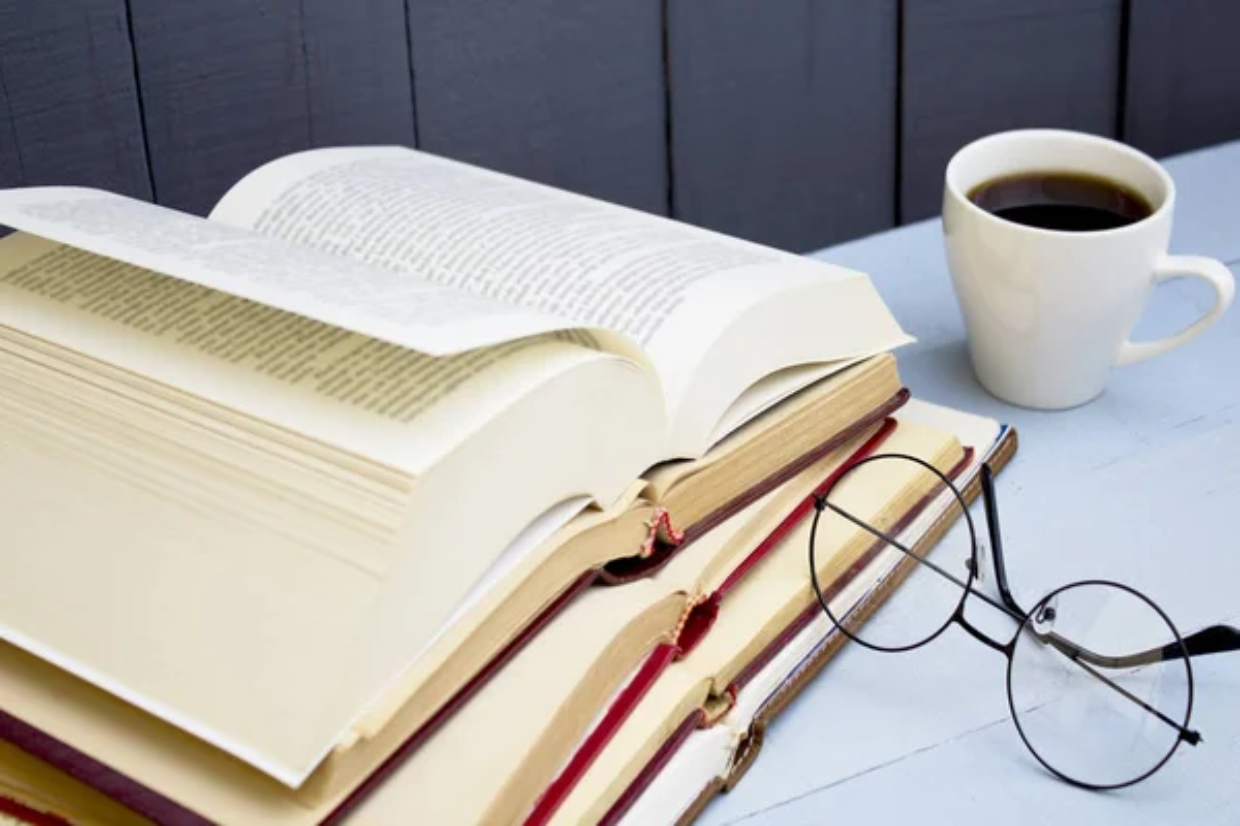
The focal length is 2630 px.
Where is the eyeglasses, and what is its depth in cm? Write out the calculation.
Pixel: (1055, 645)
Edge pixels: (823, 492), (1195, 744)
Size in the image = sqrt((1195 - 823)^2 + (744 - 492)^2) = 449 px
True size: about 12.0 cm
Distance = focal length * true size / size in the image = 2630 * 12.0 / 449 = 70.3 cm
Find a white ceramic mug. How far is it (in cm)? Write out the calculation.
Pixel: (1061, 273)
Edge pixels: (1034, 131), (1086, 401)
Size in the image = sqrt((1086 - 1034)^2 + (401 - 131)^2) = 275 px
True size: about 8.4 cm
Distance = focal length * true size / size in the image = 2630 * 8.4 / 275 = 80.3 cm
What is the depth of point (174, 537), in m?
0.629
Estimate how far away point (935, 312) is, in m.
0.889
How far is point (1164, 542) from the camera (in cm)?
76.5
